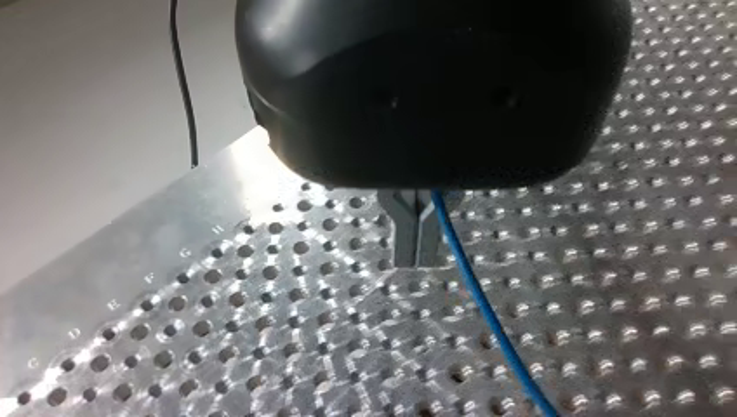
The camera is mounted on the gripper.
(1) Could you estimate how far pixel (197, 30) is from the camera?
Solution: The camera is 1813 mm from pixel (197, 30).
(2) Is pixel (204, 284) nearer to the camera than pixel (697, 383), or the other way round?
Solution: Pixel (697, 383) is the nearer one.
(3) Pixel (590, 398) is how far from the camera?
Solution: Looks like 210 mm.
(4) Where along the depth axis is pixel (351, 294), counting from the camera?
Solution: About 247 mm from the camera.
(5) camera to pixel (475, 310) distance pls
Solution: 238 mm.
(6) Give me the depth of pixel (77, 372).
Solution: Depth: 231 mm.
